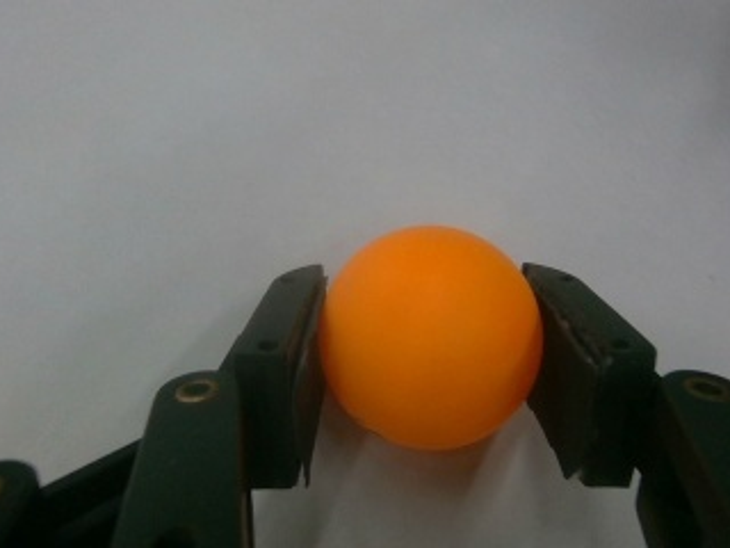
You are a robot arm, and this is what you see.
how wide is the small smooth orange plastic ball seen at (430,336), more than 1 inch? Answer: Yes
